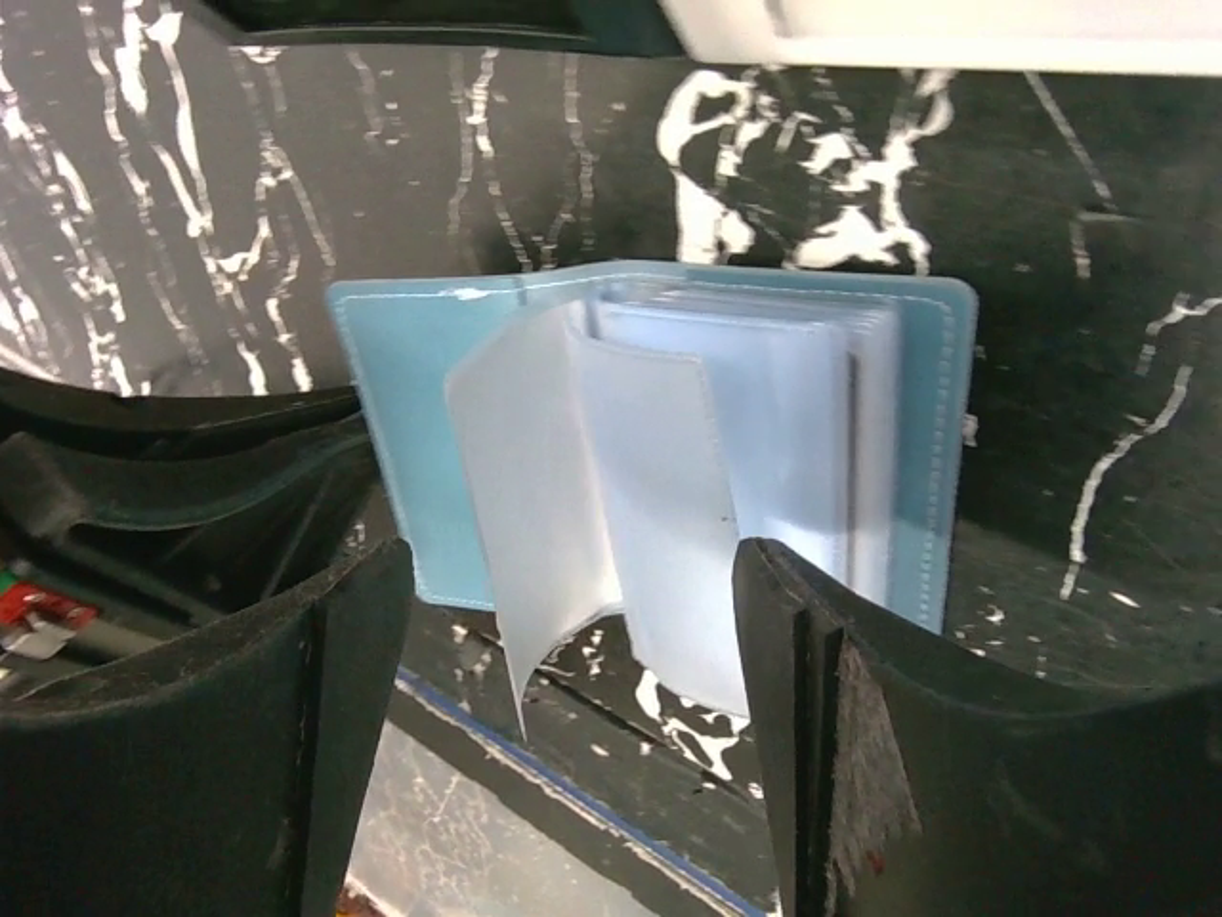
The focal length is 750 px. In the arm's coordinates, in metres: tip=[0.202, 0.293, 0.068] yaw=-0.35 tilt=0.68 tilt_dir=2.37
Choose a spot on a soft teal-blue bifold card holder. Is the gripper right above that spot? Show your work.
Soft teal-blue bifold card holder: pixel (587, 428)
Spot straight below the gripper: (661, 470)
Offset right in the image ≈ -0.023 m
Offset up in the image ≈ 0.000 m
Image right, in the arm's axes = (cos(yaw), sin(yaw)) = (cos(-0.35), sin(-0.35)) = (0.939, -0.343)
Image up, in the arm's axes = (-sin(yaw), cos(yaw)) = (0.343, 0.939)
Move = offset right · image right + offset up · image up = -0.023 · (0.939, -0.343) + 0.000 · (0.343, 0.939) = (-0.022, 0.008) m
New position = tip + move = (0.202, 0.293) + (-0.022, 0.008) = (0.180, 0.301) m
Distance to move = √((-0.022)² + 0.008²) = 0.023 m
Lined up (within 0.02 m)? 0.023 ≥ 0.02, so no
